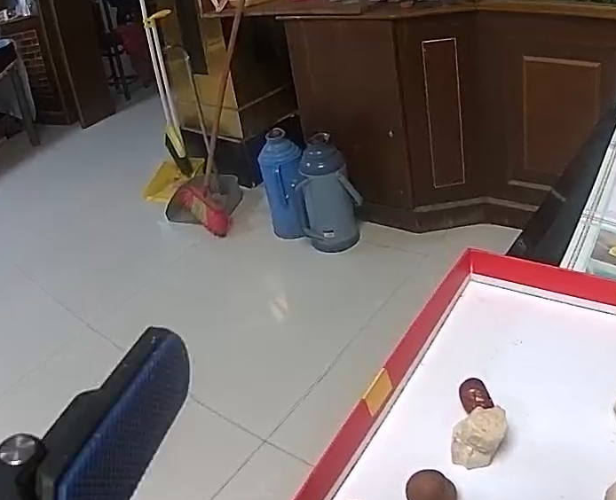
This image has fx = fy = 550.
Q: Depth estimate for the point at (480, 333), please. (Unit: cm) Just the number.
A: 34.5
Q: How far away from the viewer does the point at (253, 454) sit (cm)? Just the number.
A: 122.0
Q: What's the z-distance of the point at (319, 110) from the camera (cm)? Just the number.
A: 177.3
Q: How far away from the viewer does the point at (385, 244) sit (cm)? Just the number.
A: 180.2
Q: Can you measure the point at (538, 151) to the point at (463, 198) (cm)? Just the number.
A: 30.8
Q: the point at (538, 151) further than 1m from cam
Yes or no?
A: Yes
